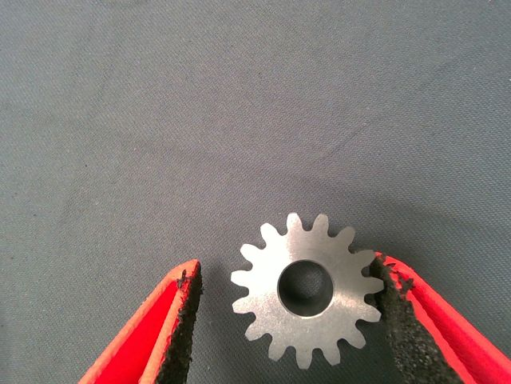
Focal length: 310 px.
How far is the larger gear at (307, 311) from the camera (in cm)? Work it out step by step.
Actual size ≈ 3.6 cm
Edges: (307, 231), (307, 368)
Apparent size = 368 − 231 = 137 px
Depth = focal length × actual size ÷ apparent size = 310 × 3.6 ÷ 137 = 8.1 cm
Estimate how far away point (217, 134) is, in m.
0.119
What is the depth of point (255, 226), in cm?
11.2
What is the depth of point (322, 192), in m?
0.111
